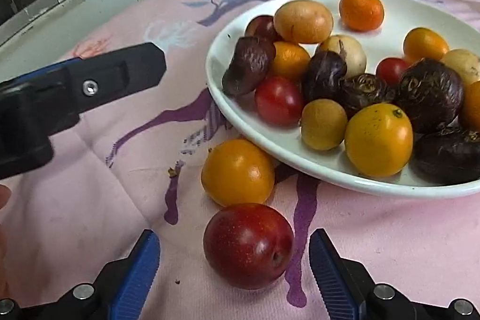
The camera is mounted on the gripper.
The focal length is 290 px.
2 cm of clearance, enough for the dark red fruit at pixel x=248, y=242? No
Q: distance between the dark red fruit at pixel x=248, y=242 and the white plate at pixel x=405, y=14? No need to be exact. My estimate is 28 cm.
